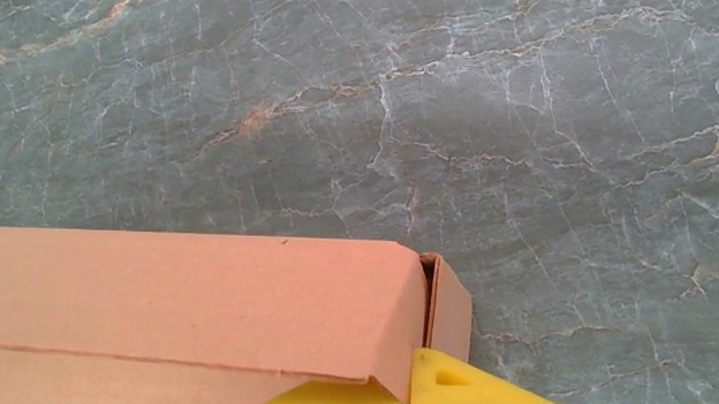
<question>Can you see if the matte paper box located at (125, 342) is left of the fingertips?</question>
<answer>yes</answer>
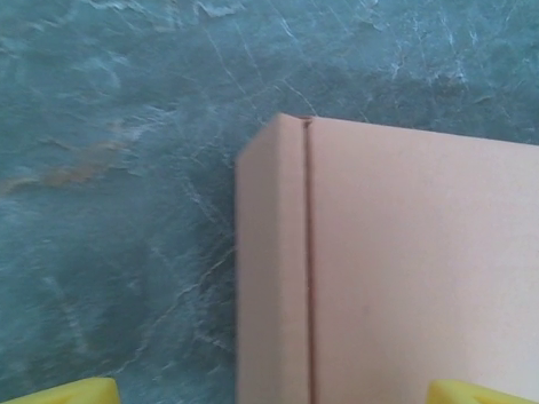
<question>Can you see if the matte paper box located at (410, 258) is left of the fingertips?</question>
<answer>no</answer>
